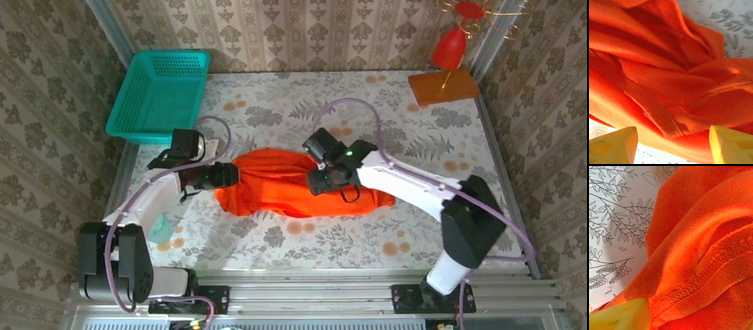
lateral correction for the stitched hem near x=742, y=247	right by 0.9 in
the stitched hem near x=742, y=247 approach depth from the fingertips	0.3 in
